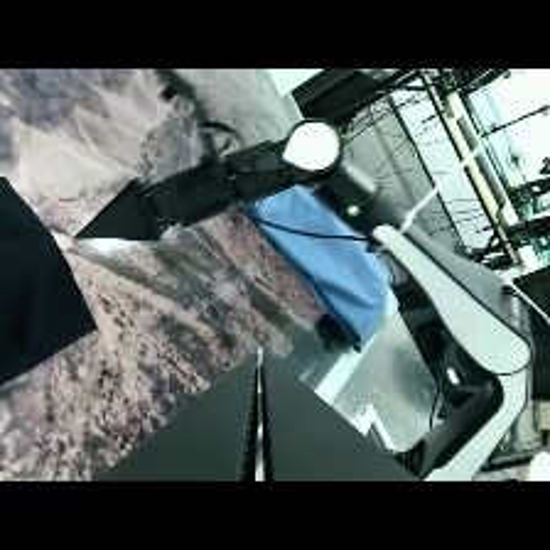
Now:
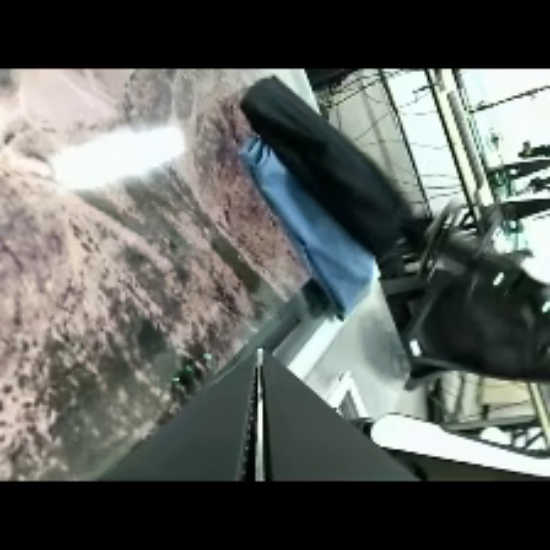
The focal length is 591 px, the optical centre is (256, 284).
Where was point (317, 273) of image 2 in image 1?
[329, 307]
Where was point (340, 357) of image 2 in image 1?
[361, 389]
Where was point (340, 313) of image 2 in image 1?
[357, 344]
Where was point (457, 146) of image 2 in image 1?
[473, 168]
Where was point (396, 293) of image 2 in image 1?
[424, 322]
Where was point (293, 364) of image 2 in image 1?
hidden
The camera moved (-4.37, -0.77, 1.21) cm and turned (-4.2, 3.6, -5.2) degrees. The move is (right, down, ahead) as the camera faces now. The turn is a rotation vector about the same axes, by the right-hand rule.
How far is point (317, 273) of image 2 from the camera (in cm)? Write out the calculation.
In image 1: (329, 307)
Lens distortion: small
Without the rotation = (329, 307) rotated by (4.2, -3.6, 5.2) degrees = (291, 268)
Parallax in x = 291 - 317 = -26 px
Pixels from centre = 291 - 256 = 35 px
Depth = (focal length * move right - pixels from centre * move ahead) / parallax = (591 * (-4.37) - 35 * 1.21) / (-26) = (-2582.67 - 42.35) / (-26) = -2625.02 / (-26) = 101.0 cm
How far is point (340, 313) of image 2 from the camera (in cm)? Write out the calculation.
In image 1: (357, 344)
Lens distortion: small
Without the rotation = (357, 344) rotated by (4.2, -3.6, 5.2) degrees = (315, 307)
Parallax in x = 315 - 340 = -25 px
Pixels from centre = 315 - 256 = 59 px
Depth = (focal length * move right - pixels from centre * move ahead) / parallax = (591 * (-4.37) - 59 * 1.21) / (-25) = (-2582.67 - 71.39) / (-25) = -2654.06 / (-25) = 106.2 cm
